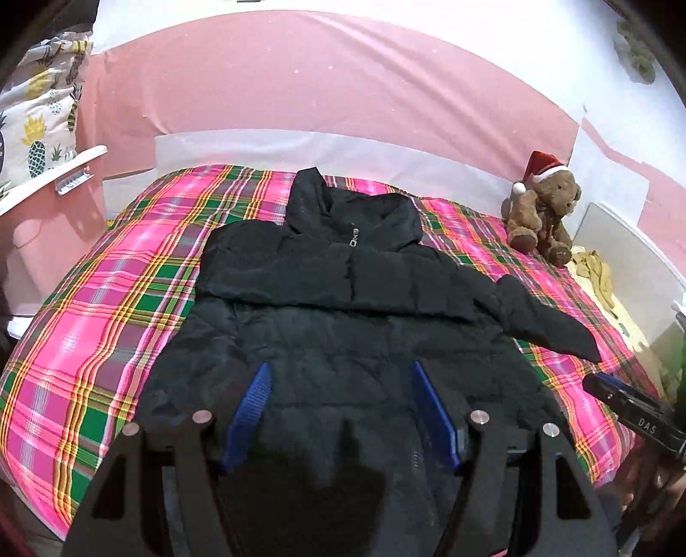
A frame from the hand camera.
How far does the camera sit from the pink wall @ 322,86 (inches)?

The pink wall @ 322,86 sits about 25.2 in away.

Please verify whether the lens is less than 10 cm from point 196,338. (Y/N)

N

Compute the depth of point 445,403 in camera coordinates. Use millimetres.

Close to 78 mm.

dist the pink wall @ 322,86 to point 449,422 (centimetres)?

About 90.3 cm.

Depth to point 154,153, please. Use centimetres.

Approximately 68.9 cm.

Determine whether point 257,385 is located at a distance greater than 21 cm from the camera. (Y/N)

N

